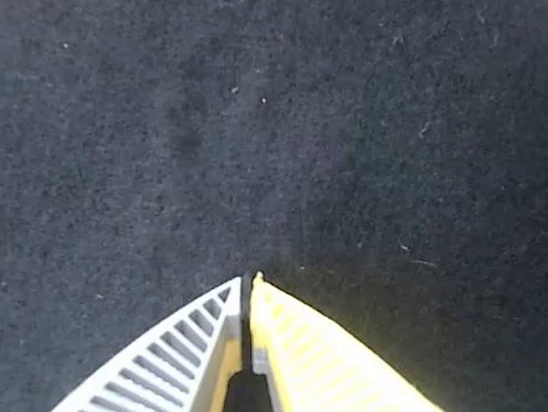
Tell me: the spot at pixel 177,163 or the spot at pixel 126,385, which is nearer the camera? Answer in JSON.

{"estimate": "spot at pixel 126,385"}

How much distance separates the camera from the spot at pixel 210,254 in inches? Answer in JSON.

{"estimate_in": 5.4}

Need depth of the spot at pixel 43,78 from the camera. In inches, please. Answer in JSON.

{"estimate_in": 5.6}

